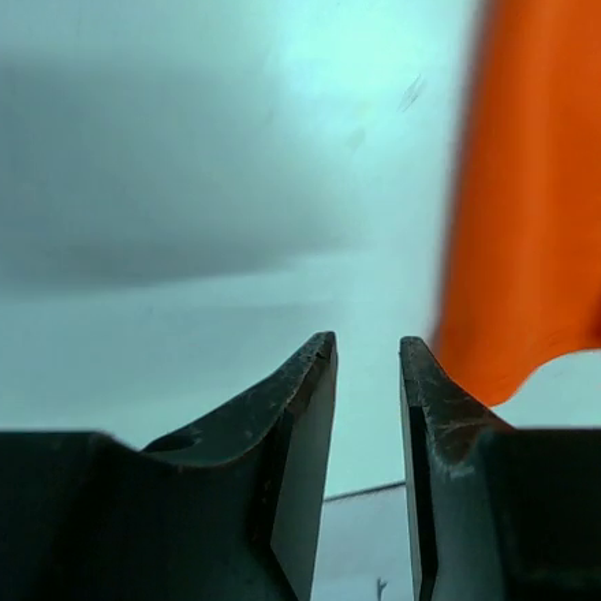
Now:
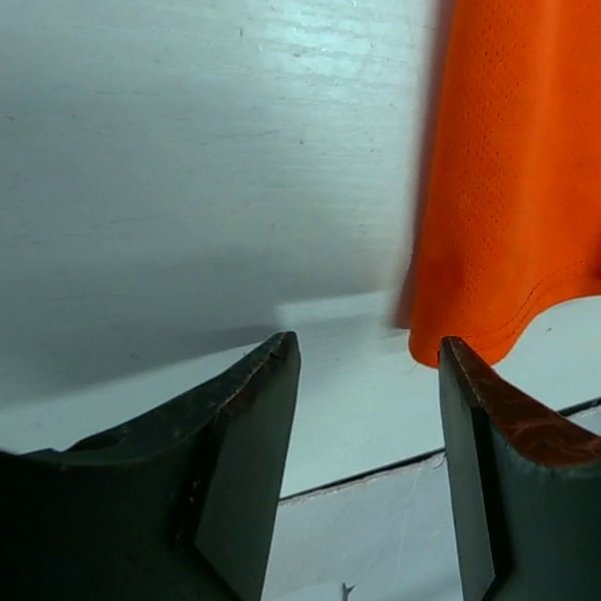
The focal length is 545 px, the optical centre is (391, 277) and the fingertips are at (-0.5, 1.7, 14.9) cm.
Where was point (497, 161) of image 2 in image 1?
[502, 251]
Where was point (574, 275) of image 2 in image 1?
[575, 332]
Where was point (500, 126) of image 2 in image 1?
[504, 224]
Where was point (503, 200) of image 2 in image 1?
[509, 277]
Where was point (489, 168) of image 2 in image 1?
[496, 257]
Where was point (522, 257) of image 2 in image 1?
[525, 320]
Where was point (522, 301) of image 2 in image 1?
[525, 355]
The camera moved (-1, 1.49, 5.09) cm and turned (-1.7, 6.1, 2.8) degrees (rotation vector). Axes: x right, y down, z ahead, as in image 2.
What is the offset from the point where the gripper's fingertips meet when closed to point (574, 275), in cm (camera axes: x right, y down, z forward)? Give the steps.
Same point in image 1: (575, 332)
Lens distortion: small
Without the rotation = (575, 332) rotated by (1.7, -6.1, -2.8) degrees = (514, 307)
Disparity in x = 514 - 574 = -60 px
Pixels from centre = 514 - 391 = 123 px
Depth = (focal length × move right - pixels from centre × move ahead) / disparity = (545 × (-1) - 123 × 5.09) / (-60) = (-545 - 626.07) / (-60) = -1171.07 / (-60) = 19.5 cm
Right of the camera = (x - centre x) × depth / focal length = (574 - 391) × 19.5 / 545 = 6.5 cm
Down from the camera = (y - centre y) × depth / focal length = (275 - 277) × 19.5 / 545 = -0.1 cm
Offset = (right, down, depth) - fingertips = (6.5, -0.1, 19.5) - (-0.5, 1.7, 14.9) = (7.0, -1.8, 4.6) cm
Between the fingers? no
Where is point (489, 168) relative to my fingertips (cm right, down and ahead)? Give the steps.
Same point in image 1: (496, 257)
Lens distortion: small
Without the rotation = (496, 257) rotated by (1.7, -6.1, -2.8) degrees = (435, 238)
Disparity in y = 238 - 168 = 70 px
Pixels from centre = 238 - 277 = -39 px
Depth = (focal length × move down - pixels from centre × move ahead) / disparity = (545 × 1.49 - (-39) × 5.09) / 70 = (812.05 - (-198.51)) / 70 = 1010.56 / 70 = 14.4 cm
Right of the camera = (x - centre x) × depth / focal length = (489 - 391) × 14.4 / 545 = 2.6 cm
Down from the camera = (y - centre y) × depth / focal length = (168 - 277) × 14.4 / 545 = -2.9 cm
Offset = (right, down, depth) - fingertips = (2.6, -2.9, 14.4) - (-0.5, 1.7, 14.9) = (3.1, -4.6, -0.5) cm
Between the fingers? no
